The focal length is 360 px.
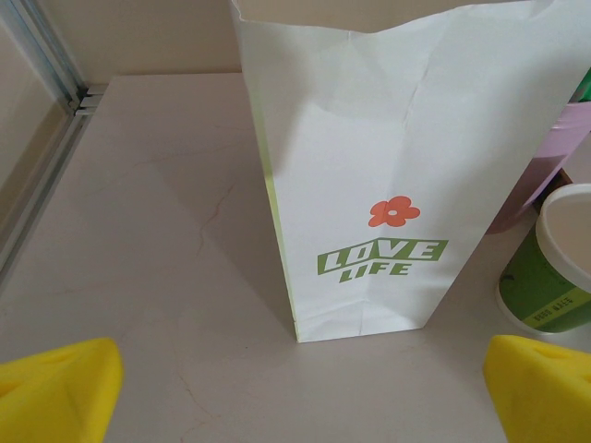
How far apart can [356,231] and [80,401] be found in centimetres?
13.9

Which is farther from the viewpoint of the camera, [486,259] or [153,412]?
[486,259]

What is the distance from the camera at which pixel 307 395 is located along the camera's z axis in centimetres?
28.1

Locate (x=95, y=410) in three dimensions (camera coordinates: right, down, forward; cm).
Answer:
(-4.7, 4.4, 8.4)

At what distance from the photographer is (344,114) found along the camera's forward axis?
12.3cm

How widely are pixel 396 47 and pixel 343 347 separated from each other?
255mm

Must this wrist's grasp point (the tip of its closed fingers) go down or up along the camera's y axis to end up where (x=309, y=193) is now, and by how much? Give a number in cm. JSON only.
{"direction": "up", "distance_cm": 4.7}

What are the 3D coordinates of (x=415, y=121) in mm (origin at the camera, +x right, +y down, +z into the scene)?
(43, -36, 132)

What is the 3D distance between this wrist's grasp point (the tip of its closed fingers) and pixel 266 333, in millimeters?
227

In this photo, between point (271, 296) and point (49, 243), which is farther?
point (49, 243)

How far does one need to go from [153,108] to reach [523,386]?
1.692 ft

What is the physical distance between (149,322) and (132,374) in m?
0.043

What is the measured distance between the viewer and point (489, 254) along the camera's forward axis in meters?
0.349

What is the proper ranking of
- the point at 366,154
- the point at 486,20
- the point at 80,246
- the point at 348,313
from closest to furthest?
1. the point at 486,20
2. the point at 366,154
3. the point at 348,313
4. the point at 80,246

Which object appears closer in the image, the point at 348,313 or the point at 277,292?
the point at 348,313

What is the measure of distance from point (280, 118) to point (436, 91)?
2.07 inches

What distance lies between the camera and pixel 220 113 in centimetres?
48.1

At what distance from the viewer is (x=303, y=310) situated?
0.820 ft

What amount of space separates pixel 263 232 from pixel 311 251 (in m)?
0.183

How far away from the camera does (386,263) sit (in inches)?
8.74

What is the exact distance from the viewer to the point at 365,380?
0.286 m

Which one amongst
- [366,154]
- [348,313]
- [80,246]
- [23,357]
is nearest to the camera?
[366,154]

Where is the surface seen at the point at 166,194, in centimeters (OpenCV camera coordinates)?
(-14.4, -3.0, 40.3)

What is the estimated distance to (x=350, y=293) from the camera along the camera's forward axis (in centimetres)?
25.1

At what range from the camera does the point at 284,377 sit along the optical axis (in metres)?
0.289

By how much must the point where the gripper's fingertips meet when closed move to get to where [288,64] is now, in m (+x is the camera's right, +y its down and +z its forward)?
(-0.004, -0.079, 0.007)

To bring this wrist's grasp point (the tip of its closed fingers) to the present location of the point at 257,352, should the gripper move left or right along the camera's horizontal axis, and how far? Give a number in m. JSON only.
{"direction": "left", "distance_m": 0.034}
